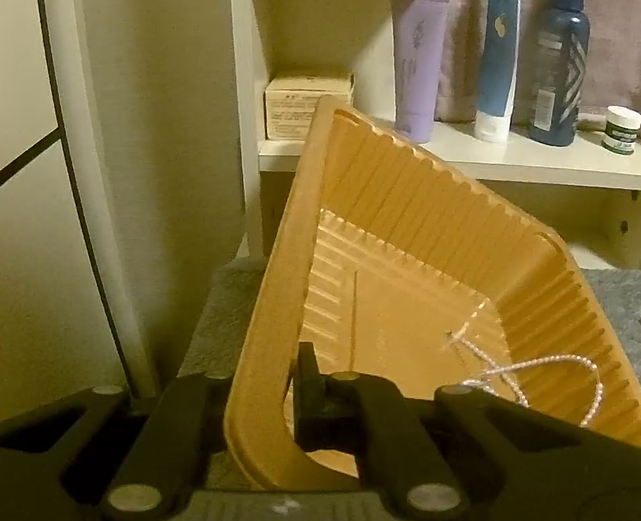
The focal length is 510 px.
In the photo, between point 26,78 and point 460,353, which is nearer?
point 460,353

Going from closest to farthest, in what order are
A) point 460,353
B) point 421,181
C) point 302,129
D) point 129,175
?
point 460,353
point 421,181
point 302,129
point 129,175

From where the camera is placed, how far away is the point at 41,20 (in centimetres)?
34.4

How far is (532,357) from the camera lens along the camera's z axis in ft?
0.960

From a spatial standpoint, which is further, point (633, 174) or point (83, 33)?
point (83, 33)

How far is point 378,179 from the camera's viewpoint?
324mm

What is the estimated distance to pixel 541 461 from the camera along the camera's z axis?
0.066 metres

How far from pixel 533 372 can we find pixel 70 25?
1.445 ft

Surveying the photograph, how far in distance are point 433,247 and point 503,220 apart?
54mm

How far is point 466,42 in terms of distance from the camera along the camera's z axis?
369mm

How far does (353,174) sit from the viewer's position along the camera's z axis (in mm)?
320

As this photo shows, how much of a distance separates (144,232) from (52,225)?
0.130 m

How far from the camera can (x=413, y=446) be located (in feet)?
0.239

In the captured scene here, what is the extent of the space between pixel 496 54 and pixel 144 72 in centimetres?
30.6

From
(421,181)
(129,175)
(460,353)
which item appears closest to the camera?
(460,353)

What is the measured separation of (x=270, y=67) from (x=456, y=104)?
15.6cm

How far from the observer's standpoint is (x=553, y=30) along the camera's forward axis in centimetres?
32.7

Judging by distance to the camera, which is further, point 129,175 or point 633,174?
point 129,175

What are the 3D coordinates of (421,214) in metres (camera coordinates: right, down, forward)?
(0.068, -0.031, 0.335)

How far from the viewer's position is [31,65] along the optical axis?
0.342m

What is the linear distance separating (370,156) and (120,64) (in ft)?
0.871

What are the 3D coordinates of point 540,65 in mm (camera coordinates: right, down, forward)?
(174, -148, 347)

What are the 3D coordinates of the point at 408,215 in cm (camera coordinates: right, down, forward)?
(5.9, -3.0, 33.5)
